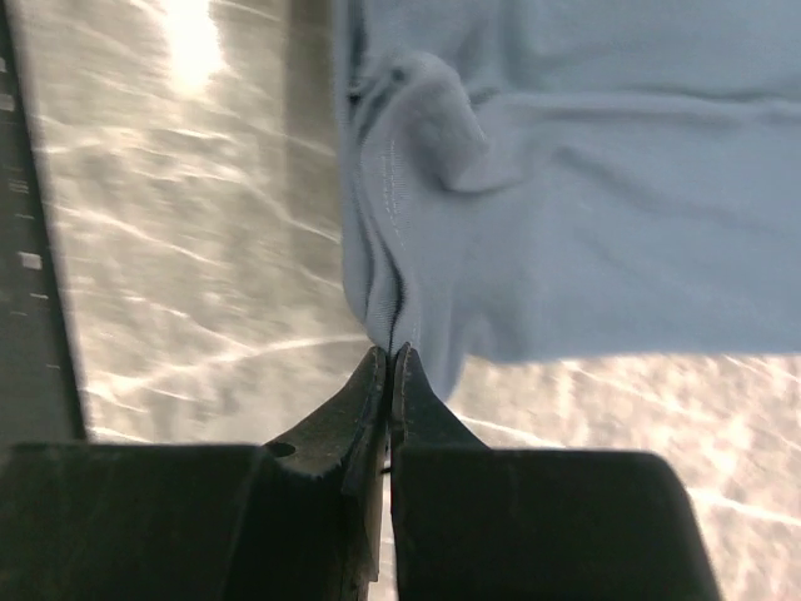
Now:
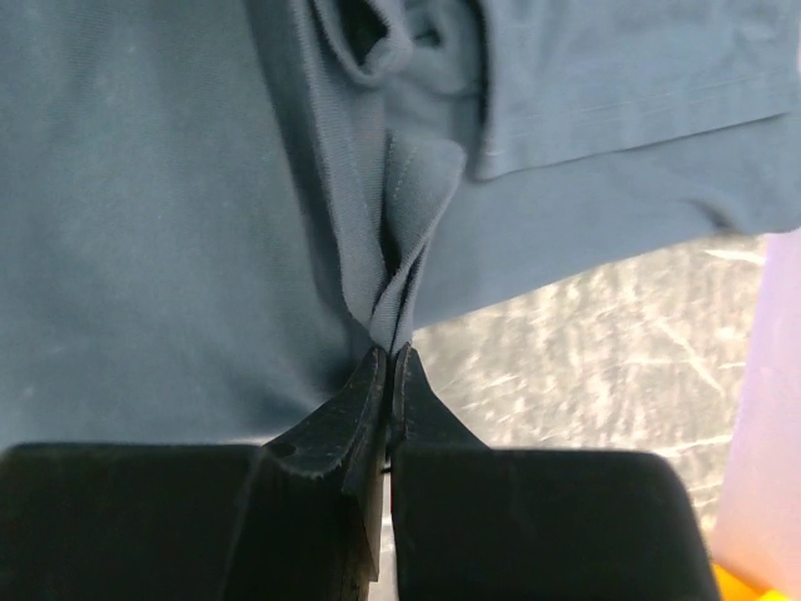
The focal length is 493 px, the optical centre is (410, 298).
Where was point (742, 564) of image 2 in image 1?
out of view
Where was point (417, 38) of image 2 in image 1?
out of view
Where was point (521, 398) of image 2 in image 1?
out of view
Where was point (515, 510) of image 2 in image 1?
on the gripper
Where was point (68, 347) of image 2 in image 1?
out of view
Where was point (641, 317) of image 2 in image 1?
out of view
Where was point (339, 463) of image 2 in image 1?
on the gripper
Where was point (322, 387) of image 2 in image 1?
out of view
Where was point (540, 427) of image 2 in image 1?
out of view
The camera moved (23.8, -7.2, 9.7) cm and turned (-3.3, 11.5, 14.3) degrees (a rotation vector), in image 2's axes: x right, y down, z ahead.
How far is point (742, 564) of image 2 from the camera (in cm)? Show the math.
Match in image 1: out of view, so can't triangulate
Depth: about 41.7 cm
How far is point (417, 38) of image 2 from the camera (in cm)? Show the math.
Match in image 1: out of view, so can't triangulate
Depth: about 16.7 cm
